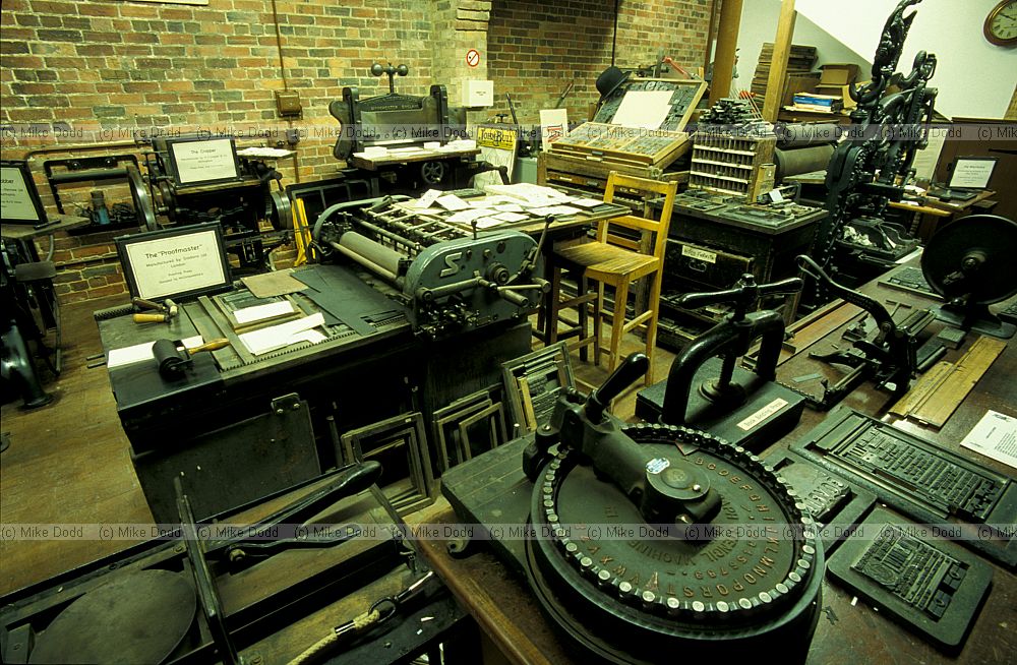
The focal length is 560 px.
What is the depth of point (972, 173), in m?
4.275
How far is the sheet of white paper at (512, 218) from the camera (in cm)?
261.1
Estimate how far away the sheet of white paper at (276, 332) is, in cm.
197.1
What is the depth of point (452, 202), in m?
2.844
